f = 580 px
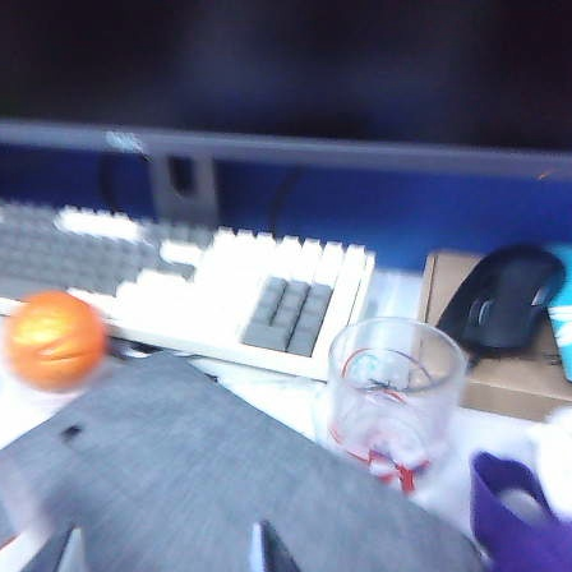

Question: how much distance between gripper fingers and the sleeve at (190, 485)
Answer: It's 250 mm.

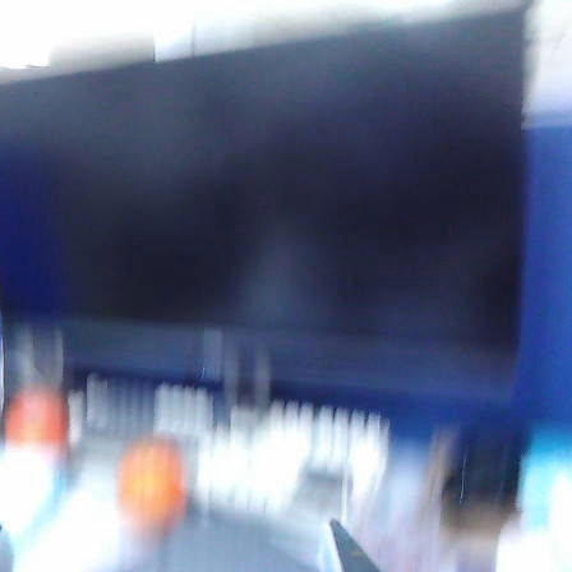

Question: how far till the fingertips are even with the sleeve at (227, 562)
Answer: About 250 mm, forward only.

